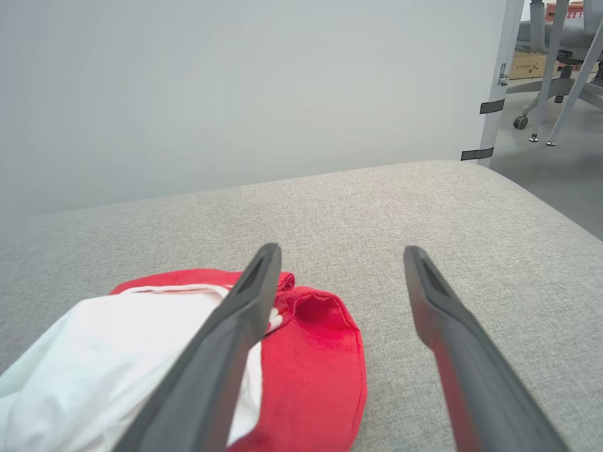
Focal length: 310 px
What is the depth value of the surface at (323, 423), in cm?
About 15.4 centimetres.

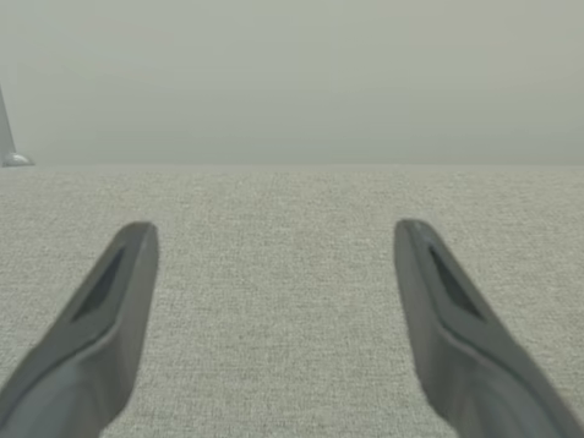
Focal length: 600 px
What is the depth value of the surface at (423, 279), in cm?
About 9.2 centimetres.

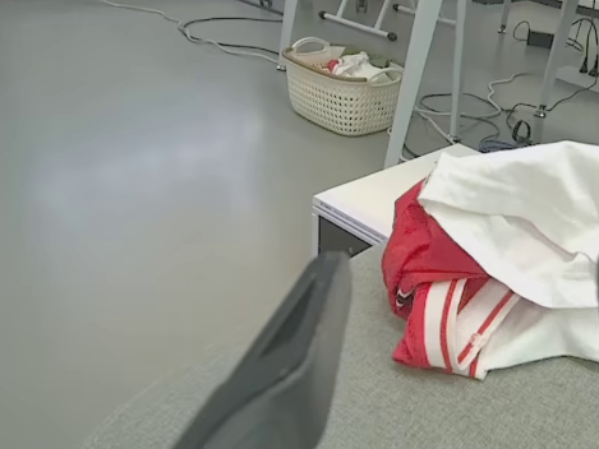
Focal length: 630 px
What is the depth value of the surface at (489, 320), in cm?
About 31.0 centimetres.

